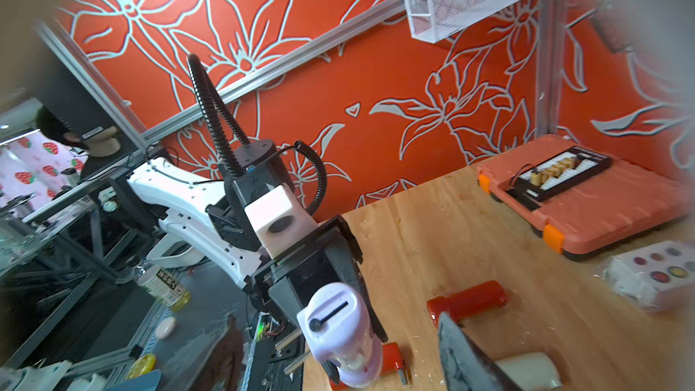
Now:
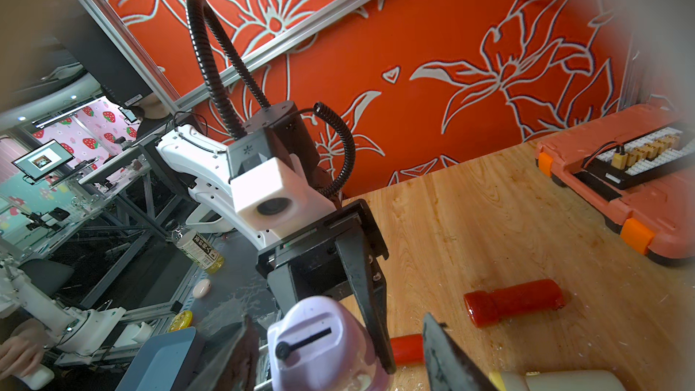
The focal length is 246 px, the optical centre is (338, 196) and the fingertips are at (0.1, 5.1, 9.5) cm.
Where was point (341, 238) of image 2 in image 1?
[329, 246]
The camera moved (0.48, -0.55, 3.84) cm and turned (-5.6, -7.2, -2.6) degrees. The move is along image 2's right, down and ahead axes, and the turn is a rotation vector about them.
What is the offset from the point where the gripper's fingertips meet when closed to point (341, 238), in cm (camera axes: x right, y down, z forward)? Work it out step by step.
Match in image 1: (329, 246)
Lens distortion: small, but non-square pixels can throw off triangulation
Estimated depth ≈ 18.3 cm
Right of the camera ≈ 0.2 cm
Down from the camera ≈ 2.9 cm
From the fingertips = (right, down, depth) − fingertips = (0.2, 2.9, 18.3) − (0.1, 5.1, 9.5) = (0.1, -2.2, 8.8) cm
If I closed now, would that point be between the fingertips? no
